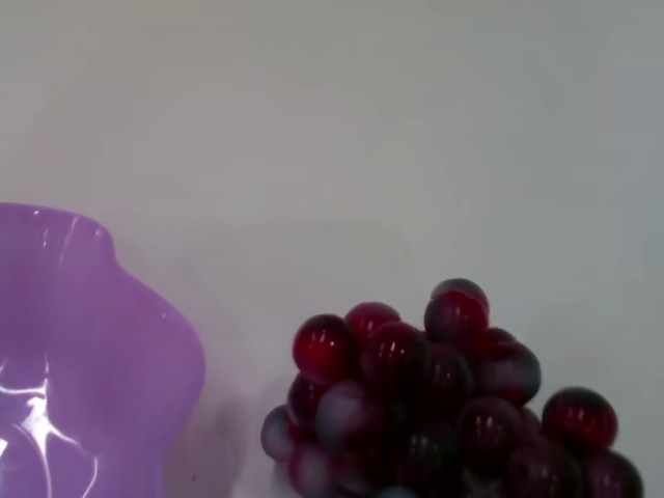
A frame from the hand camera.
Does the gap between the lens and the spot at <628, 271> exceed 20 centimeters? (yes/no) yes
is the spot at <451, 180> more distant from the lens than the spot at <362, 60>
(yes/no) no
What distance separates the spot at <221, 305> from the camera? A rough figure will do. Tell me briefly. I'd estimate 27 centimeters.
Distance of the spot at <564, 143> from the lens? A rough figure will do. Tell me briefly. Its depth is about 33 centimeters.
